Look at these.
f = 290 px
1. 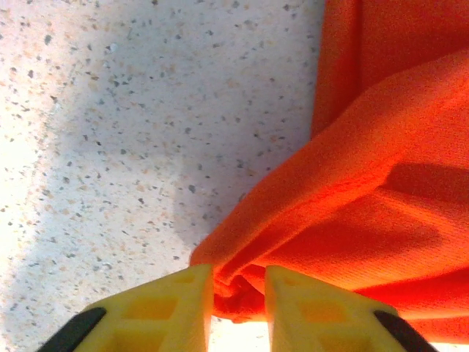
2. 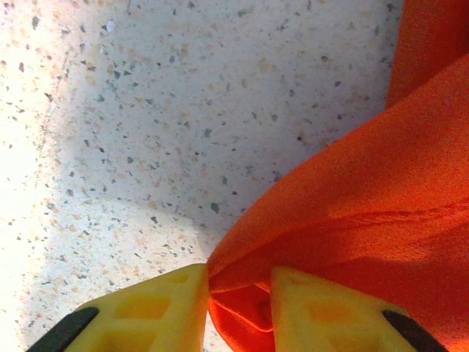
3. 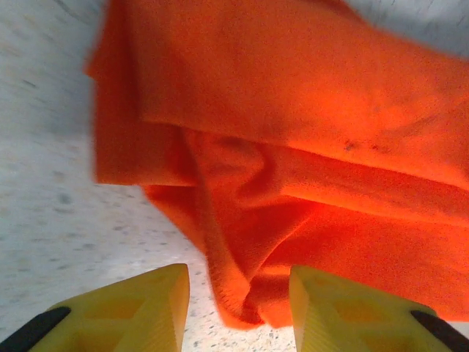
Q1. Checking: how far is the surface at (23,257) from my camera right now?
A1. 13.9 centimeters

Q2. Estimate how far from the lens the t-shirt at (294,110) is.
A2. 12.8 centimeters

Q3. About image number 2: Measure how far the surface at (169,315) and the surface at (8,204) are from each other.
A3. 12.2 centimeters

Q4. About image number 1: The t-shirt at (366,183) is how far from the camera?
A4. 11.4 centimeters

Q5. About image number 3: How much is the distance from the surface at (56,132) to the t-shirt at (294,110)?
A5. 10.8 centimeters

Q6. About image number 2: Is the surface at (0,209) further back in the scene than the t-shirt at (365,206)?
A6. Yes

